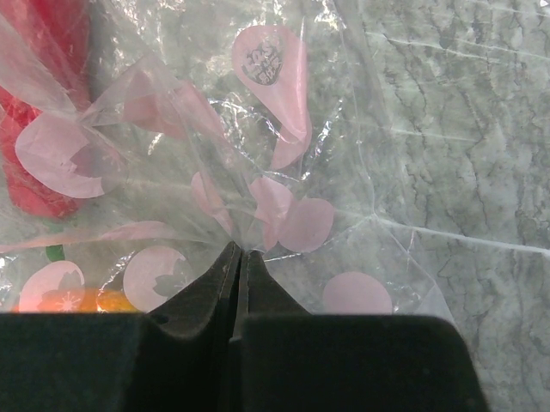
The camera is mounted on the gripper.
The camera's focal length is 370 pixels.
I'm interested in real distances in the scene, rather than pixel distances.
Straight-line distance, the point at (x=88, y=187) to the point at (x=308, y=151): 10 cm.
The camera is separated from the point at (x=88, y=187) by 16 cm.
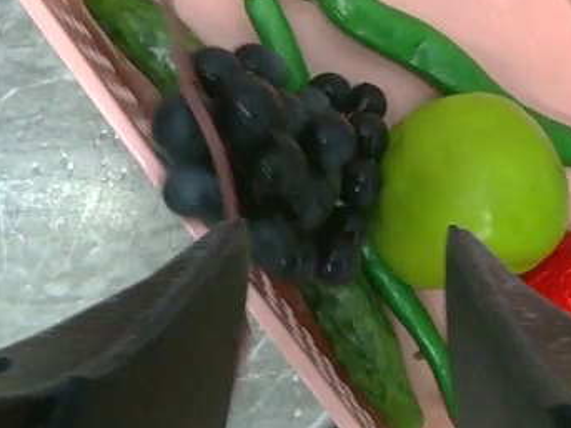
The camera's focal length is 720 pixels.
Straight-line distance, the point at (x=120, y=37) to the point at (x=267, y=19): 6 cm.
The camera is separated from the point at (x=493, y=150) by 25 cm.
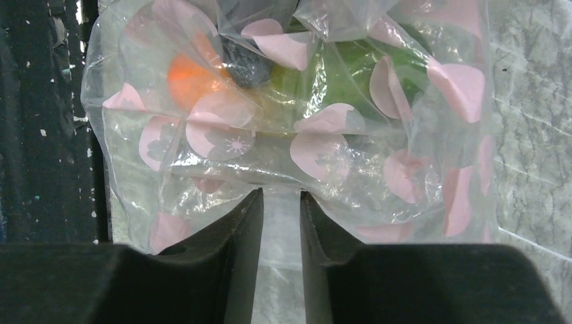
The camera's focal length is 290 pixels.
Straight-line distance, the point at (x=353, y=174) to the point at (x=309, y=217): 7 cm.
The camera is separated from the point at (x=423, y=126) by 17 cm.
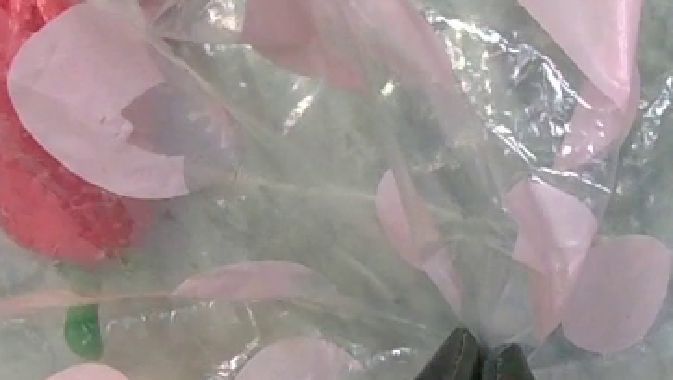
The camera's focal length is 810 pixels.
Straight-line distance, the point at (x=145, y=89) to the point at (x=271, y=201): 3 cm.
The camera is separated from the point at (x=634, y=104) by 16 cm.
